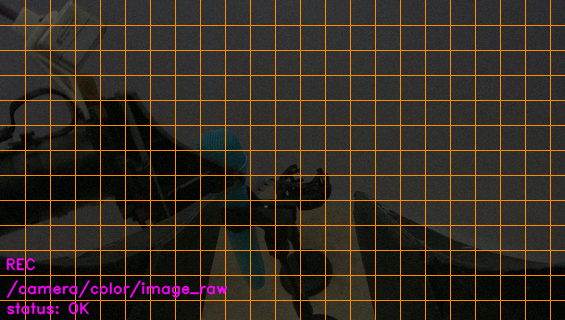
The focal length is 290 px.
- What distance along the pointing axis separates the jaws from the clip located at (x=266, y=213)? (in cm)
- 8.7cm
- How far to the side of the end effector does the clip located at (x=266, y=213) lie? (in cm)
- Left 2.0cm
